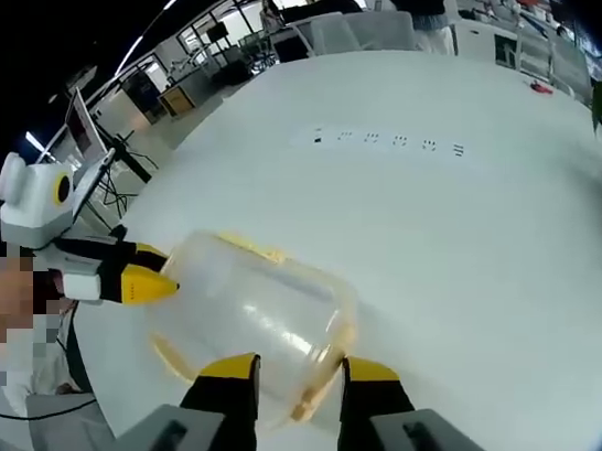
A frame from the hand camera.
1. What's the depth to the point at (281, 149) in millimetres?
Approx. 375 millimeters.
2. Which of the point at (366, 354) and the point at (115, 119) is at the greater distance from the camera?
The point at (115, 119).
3. What's the distance to the point at (342, 233) from the camera position in millimetres?
Approx. 241 millimeters.
4. Tell me how far into the scene the point at (201, 93) sits, measured from the camera. In millimetres, please.
Approx. 3655 millimeters.
5. How far is the point at (189, 228) from where the picture was taken in millimetres?
Approx. 341 millimeters.
